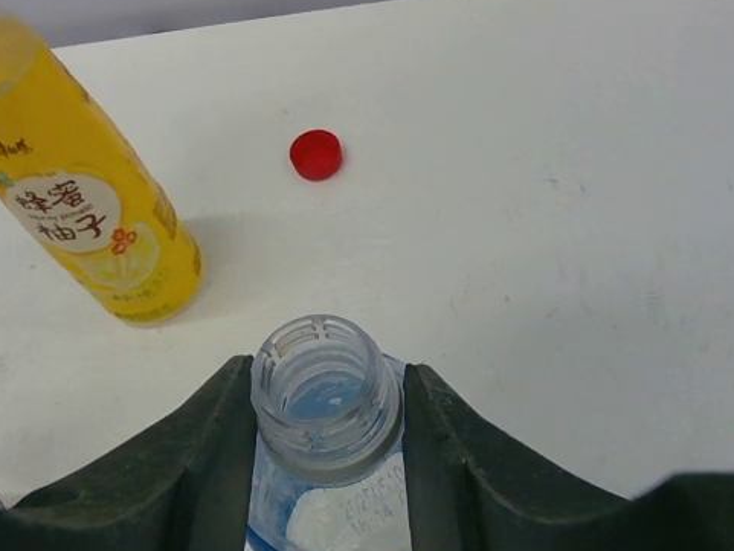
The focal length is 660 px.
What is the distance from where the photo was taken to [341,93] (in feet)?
1.463

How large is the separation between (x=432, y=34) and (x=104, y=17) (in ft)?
0.809

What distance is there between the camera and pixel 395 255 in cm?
38.6

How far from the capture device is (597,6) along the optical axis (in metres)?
0.448

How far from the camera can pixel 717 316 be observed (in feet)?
1.132

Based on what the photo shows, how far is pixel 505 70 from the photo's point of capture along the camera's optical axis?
1.426 ft

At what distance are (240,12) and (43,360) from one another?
28.7cm

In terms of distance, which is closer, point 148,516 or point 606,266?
point 148,516

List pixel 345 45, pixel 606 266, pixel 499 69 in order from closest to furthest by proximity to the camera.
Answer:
1. pixel 606 266
2. pixel 499 69
3. pixel 345 45

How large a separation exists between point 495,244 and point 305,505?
0.859 ft

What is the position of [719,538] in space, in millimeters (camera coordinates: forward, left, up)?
(33, -18, -13)

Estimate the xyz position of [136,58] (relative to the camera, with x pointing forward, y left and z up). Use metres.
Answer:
(0.489, 0.171, 0.161)

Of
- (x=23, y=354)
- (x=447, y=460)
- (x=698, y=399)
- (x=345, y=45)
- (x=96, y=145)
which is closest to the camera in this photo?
(x=447, y=460)

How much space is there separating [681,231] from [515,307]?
0.101 meters

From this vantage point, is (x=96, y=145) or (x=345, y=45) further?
(x=345, y=45)

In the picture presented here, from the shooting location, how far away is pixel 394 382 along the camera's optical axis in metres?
0.143

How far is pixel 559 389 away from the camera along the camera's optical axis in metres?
0.339

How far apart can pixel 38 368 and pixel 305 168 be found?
0.201m

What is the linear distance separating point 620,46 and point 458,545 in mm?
422

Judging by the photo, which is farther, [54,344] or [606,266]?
[54,344]

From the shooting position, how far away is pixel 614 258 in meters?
0.367

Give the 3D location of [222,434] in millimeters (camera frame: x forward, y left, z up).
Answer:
(100, 22, -24)

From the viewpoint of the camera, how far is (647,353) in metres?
0.341
